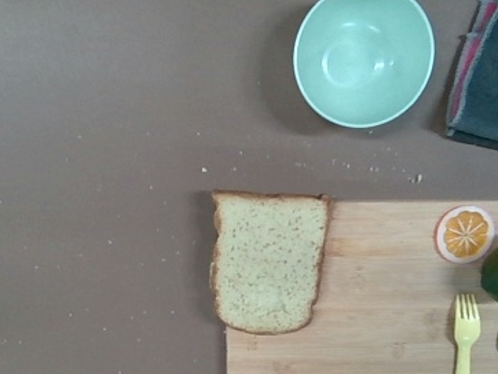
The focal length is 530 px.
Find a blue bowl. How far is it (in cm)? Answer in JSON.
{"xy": [363, 50], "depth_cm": 48.9}
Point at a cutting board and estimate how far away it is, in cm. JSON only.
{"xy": [373, 358], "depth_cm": 56.0}
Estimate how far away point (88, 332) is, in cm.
57.7
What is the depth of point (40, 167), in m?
0.54
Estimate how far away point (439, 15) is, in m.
0.49
